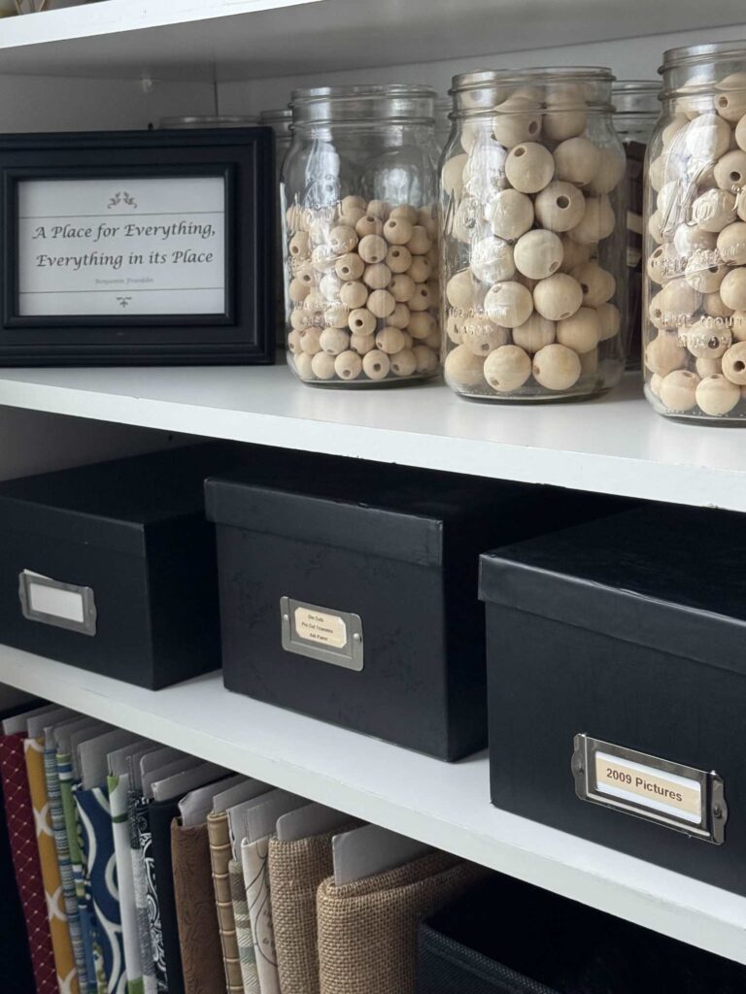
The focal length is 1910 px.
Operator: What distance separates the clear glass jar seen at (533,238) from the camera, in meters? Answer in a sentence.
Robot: The picture puts the clear glass jar seen at (533,238) at a depth of 0.978 m.
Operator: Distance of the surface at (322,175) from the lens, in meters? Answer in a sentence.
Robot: The distance between the lens and the surface at (322,175) is 1.087 m.
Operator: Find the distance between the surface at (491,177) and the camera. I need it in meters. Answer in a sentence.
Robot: The surface at (491,177) has a depth from the camera of 0.987 m.
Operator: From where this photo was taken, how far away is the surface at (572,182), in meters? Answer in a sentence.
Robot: The range from the camera to the surface at (572,182) is 0.984 m.
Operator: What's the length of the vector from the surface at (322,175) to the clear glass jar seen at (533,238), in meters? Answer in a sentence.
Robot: The distance of the surface at (322,175) from the clear glass jar seen at (533,238) is about 0.163 m.
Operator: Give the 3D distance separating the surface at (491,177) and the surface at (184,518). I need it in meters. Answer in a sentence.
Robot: The segment joining the surface at (491,177) and the surface at (184,518) has a length of 0.327 m.
